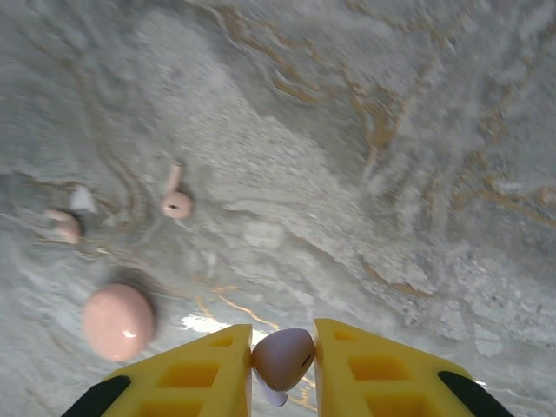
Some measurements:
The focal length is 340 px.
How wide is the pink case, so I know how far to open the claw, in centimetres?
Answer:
Approximately 4.7 centimeters.
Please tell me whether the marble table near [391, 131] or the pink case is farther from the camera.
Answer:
The pink case.
